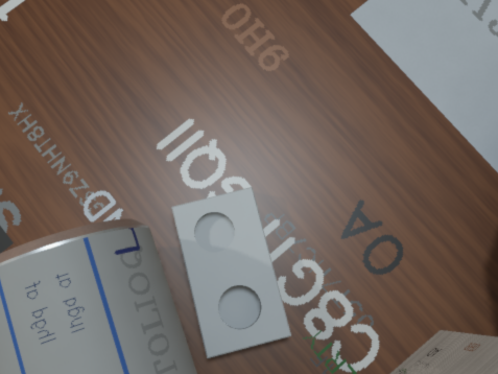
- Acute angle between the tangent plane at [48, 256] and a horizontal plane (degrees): 6°
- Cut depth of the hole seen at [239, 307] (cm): 0.9cm
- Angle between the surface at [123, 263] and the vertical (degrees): 46°
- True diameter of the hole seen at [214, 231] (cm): 1.8cm
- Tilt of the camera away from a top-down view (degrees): 10°
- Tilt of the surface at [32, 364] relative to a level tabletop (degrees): 18°
